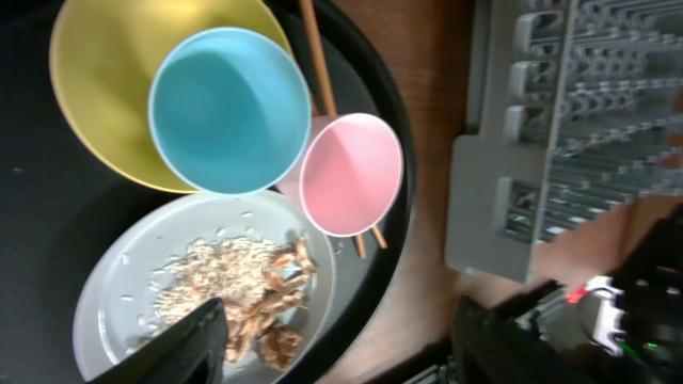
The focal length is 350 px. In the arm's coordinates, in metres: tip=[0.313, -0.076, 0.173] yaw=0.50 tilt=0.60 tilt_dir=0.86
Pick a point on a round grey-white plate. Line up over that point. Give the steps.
Round grey-white plate: at (211, 218)
Spot straight below the gripper: (205, 188)
Gap right in the image ≈ 0.005 m
Gap up in the image ≈ -0.026 m
Image right, in the arm's axes = (cos(yaw), sin(yaw)) = (cos(0.50), sin(0.50)) = (0.878, 0.479)
Image up, in the arm's axes = (-sin(yaw), cos(yaw)) = (-0.479, 0.878)
Move = gap right × image right + gap up × image up = 0.005 × (0.878, 0.479) + (-0.026) × (-0.479, 0.878) = (0.017, -0.020) m
Target = tip + move = (0.313, -0.076) + (0.017, -0.020) = (0.330, -0.096) m
Distance to move = √(0.017² + (-0.020)²) = 0.026 m
Lined up already (within 0.02 m)? 0.026 ≥ 0.02, so no
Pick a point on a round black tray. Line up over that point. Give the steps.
Round black tray: at (72, 204)
Spot straight below the gripper: (205, 188)
Gap right in the image ≈ -0.074 m
Gap up in the image ≈ -0.005 m
Image right, in the arm's axes = (cos(yaw), sin(yaw)) = (cos(0.50), sin(0.50)) = (0.878, 0.479)
Image up, in the arm's axes = (-sin(yaw), cos(yaw)) = (-0.479, 0.878)
Move = gap right × image right + gap up × image up = -0.074 × (0.878, 0.479) + (-0.005) × (-0.479, 0.878) = (-0.063, -0.040) m
Target = tip + move = (0.313, -0.076) + (-0.063, -0.040) = (0.250, -0.116) m
Distance to move = √((-0.063)² + (-0.040)²) = 0.075 m
Lined up already (within 0.02 m)? 0.075 ≥ 0.02, so no
